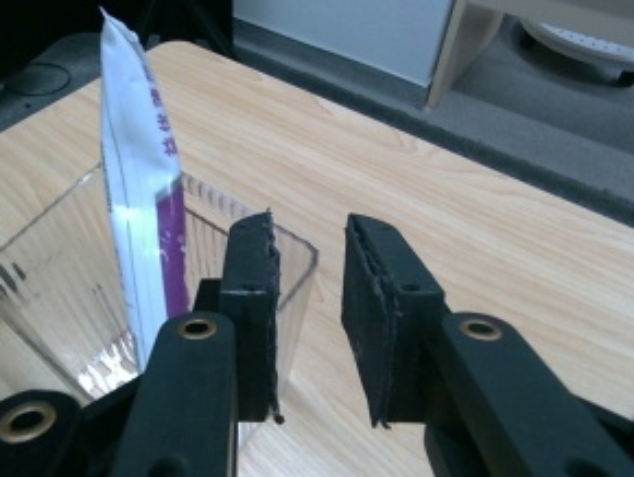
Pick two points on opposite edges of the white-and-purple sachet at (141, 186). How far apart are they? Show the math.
Real span ≈ 3.1 cm
Endpoints: (108, 190), (180, 182)
Span in pixels = √((180 - 108)² + (190 - 182)²) = 72 px
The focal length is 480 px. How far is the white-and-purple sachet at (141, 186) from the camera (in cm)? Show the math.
Distance = focal length · real span / span in pixels = 480 · 3.1 / 72 = 20.7 cm
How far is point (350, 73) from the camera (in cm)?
151.4
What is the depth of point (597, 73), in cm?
155.7
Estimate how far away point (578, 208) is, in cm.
35.4
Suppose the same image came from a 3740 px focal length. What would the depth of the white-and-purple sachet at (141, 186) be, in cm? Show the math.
Distance = focal length · real span / span in pixels = 3740 · 3.1 / 72 = 161.0 cm
